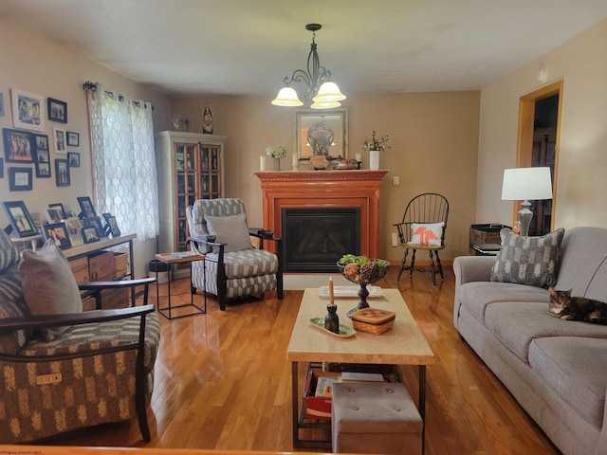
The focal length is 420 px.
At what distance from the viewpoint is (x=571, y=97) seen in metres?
3.49

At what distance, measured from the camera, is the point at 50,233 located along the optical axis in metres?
3.19

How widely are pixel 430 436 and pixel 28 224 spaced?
304cm

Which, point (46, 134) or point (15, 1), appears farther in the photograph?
point (46, 134)

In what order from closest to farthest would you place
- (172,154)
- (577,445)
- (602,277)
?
(577,445), (602,277), (172,154)

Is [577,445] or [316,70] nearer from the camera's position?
[577,445]

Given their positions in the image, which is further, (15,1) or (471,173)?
(471,173)

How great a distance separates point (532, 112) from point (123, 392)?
177 inches

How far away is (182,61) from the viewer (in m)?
4.11

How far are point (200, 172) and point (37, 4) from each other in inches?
112

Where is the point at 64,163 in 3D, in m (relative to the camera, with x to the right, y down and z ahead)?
(-2.08, -0.56, 3.67)

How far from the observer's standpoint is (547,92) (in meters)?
3.95

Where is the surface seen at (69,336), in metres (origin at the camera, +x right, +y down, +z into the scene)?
(-1.11, 0.52, 2.02)

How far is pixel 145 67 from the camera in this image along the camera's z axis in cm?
433

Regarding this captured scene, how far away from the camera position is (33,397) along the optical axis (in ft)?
6.14

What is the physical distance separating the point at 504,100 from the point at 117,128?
4340 millimetres

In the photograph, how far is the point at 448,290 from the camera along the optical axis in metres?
4.67

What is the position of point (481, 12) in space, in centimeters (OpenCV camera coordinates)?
(123, -148, 292)

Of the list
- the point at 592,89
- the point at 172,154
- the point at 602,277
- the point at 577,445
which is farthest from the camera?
the point at 172,154

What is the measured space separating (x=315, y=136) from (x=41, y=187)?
3443 mm

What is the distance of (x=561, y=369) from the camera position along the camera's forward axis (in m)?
1.81

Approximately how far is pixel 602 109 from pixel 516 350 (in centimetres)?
206

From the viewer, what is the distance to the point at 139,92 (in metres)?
5.09
